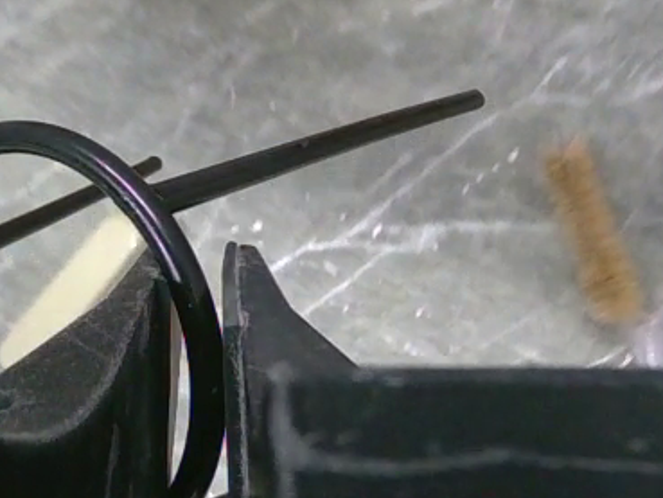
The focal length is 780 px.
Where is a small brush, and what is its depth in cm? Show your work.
Location: (584, 214)
Opposite edges: (557, 148), (626, 324)
Size in the image = √((626 - 557)² + (324 - 148)²) = 189 px
Real size ≈ 9.3 cm
Distance from the camera = focal length · real size / size in the image = 780 · 9.3 / 189 = 38.4 cm
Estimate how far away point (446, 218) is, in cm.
41.7
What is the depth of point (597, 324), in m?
0.383
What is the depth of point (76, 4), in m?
0.517
